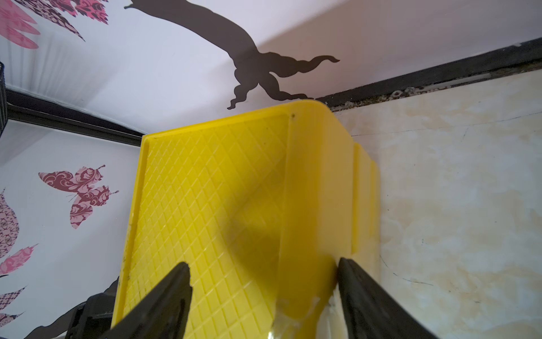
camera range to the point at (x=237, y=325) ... 93 mm.
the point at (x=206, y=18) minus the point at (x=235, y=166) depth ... 132 mm.
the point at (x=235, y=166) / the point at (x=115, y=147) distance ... 737 mm.
